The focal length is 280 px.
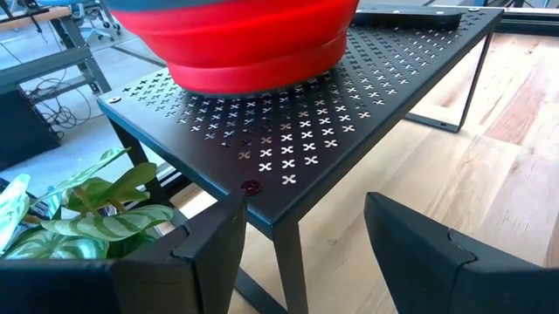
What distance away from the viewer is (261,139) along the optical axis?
0.165 m

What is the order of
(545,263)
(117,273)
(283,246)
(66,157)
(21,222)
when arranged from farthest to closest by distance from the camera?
(66,157) → (545,263) → (21,222) → (283,246) → (117,273)

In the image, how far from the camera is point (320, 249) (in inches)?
10.18

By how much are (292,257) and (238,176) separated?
0.048m

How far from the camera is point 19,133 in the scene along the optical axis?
198.1 centimetres

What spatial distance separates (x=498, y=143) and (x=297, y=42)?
0.972 ft

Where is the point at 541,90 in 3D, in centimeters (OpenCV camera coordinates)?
(36.6, -9.7, 39.5)

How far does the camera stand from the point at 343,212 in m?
0.287

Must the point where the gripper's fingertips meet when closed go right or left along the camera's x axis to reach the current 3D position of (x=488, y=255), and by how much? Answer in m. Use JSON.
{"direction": "right", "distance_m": 0.035}

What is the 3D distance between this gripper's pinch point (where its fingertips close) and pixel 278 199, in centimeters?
2.0

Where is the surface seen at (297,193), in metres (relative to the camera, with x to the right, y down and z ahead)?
(0.007, 0.015, 0.127)

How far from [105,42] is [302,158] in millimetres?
4444

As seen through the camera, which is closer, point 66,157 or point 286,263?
point 286,263

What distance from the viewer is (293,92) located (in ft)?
0.675

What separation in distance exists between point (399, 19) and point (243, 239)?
10.86 inches

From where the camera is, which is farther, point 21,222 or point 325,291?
point 325,291

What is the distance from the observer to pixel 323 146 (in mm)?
150

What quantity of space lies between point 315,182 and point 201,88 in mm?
113

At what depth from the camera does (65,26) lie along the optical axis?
7.518 ft

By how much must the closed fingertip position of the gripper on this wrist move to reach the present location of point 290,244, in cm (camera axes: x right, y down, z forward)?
(-0.6, 2.1, 2.3)

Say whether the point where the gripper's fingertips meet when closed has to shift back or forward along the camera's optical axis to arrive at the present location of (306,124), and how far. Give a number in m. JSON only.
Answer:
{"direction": "forward", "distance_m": 0.060}

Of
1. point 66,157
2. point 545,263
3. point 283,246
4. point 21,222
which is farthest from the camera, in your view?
point 66,157

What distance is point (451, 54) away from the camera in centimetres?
21.5

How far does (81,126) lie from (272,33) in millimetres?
2808

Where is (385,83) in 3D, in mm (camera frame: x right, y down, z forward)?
(72, -52, 195)

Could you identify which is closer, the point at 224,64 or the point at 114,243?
the point at 114,243

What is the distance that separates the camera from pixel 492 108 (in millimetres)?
381
